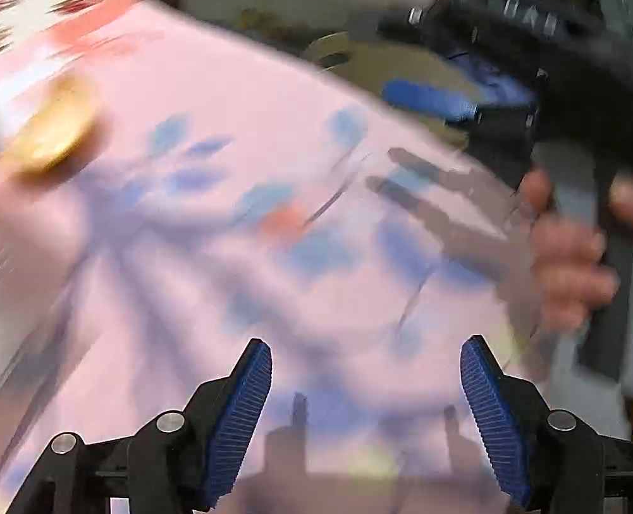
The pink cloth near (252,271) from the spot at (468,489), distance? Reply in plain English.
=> It comes to 15.4 cm.
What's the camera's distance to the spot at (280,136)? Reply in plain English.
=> It's roughly 26.4 cm from the lens.
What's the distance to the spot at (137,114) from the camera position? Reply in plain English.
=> Its depth is about 25.1 cm.
